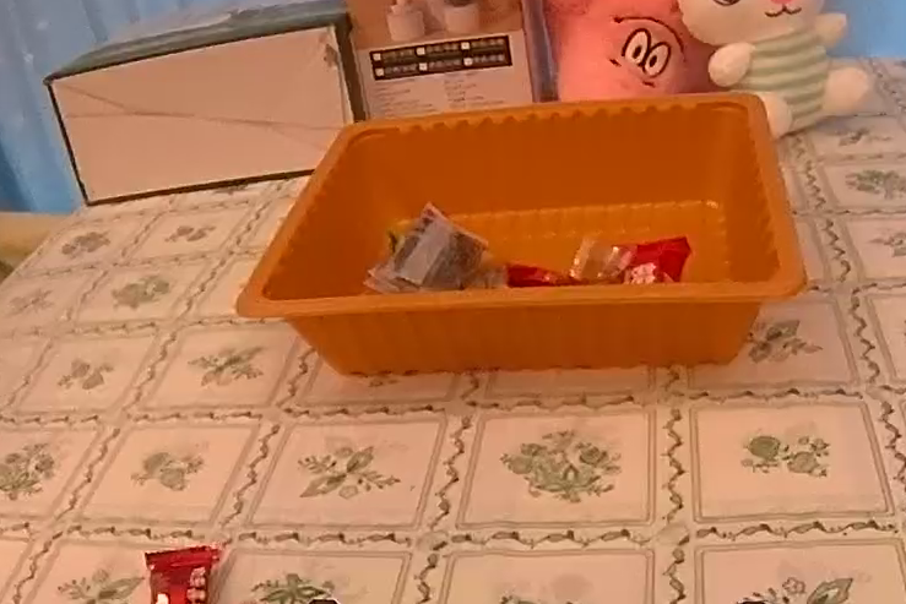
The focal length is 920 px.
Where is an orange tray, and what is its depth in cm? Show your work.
Position in the image: (541, 332)
Opposite edges: (267, 249), (794, 225)
Size in pixels = √((794 - 267)² + (249 - 225)²) = 528 px
Actual size ≈ 27.3 cm
Depth = focal length × actual size / size in pixels = 920 × 27.3 / 528 = 47.6 cm
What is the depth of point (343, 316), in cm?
44.1
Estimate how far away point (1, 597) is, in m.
0.383
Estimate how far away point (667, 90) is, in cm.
66.3
